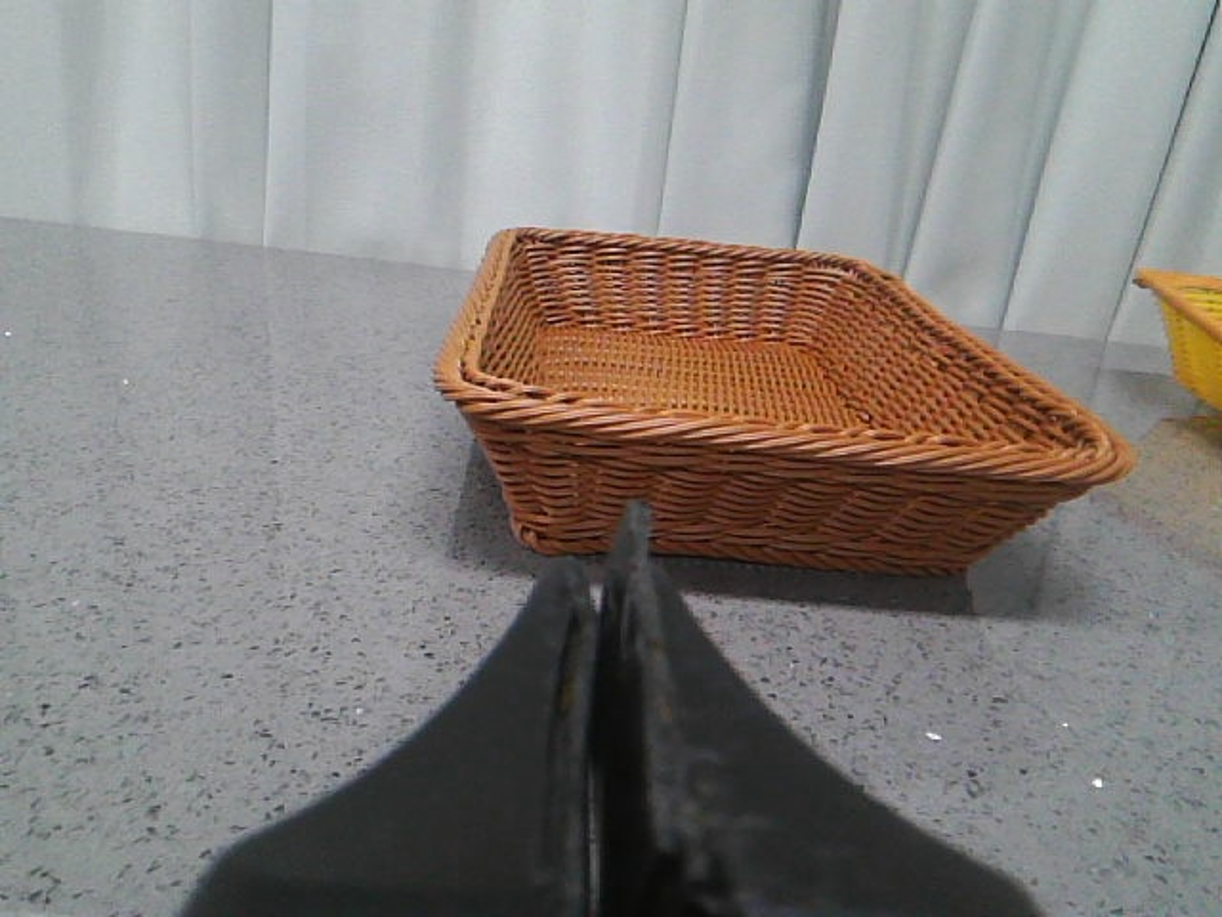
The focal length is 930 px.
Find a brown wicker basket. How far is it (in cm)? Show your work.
Position in the image: (764, 478)
Opposite edges: (437, 383), (1113, 431)
Apparent size = sqrt((1113 - 437)^2 + (431 - 383)^2) = 678 px
Physical size: about 23.9 cm
Distance = focal length * physical size / apparent size = 930 * 23.9 / 678 = 32.8 cm
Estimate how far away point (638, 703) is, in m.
0.09
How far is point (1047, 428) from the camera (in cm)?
36.2
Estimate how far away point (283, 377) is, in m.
0.48
